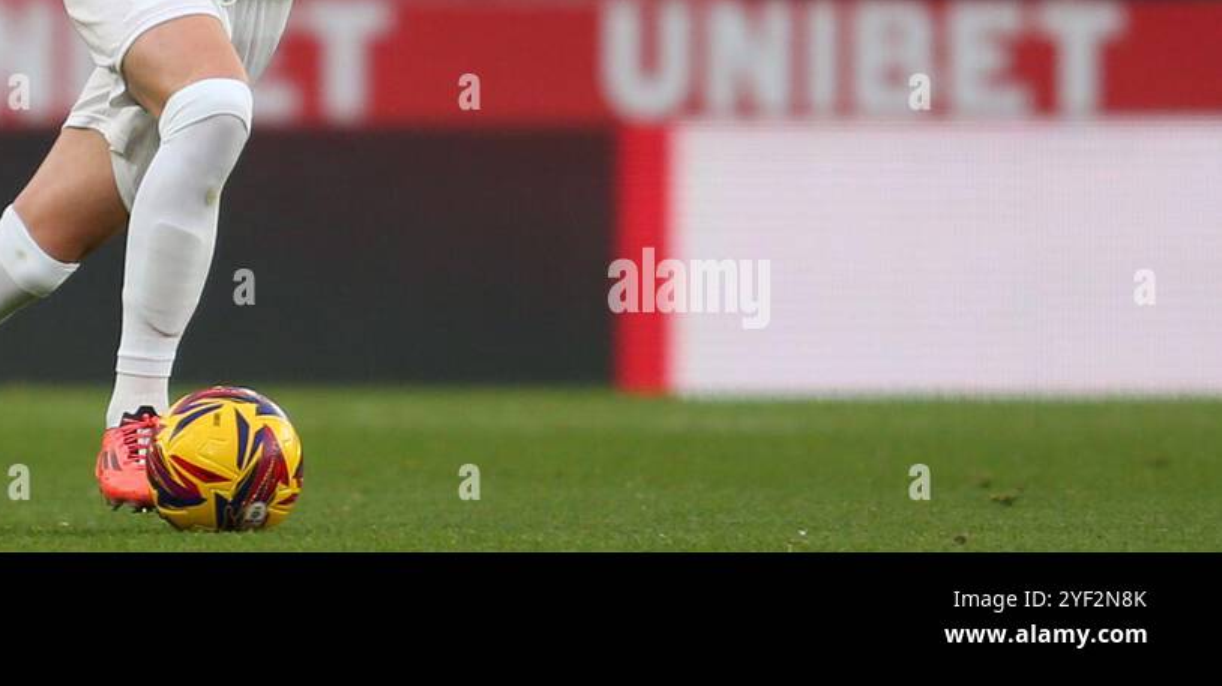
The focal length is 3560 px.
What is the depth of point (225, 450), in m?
6.29
